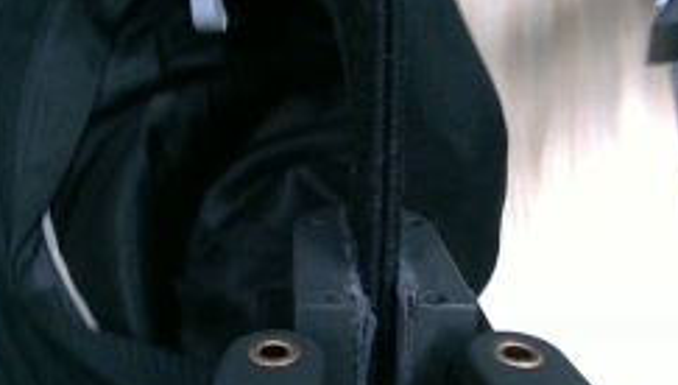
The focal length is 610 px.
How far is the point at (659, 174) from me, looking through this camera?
Depth: 28 centimeters.

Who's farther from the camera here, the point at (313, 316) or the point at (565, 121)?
Farther: the point at (565, 121)

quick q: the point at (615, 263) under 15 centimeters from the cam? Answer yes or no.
No.

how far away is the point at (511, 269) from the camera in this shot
It's roughly 25 centimeters from the lens.

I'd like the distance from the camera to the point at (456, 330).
About 8 centimeters.

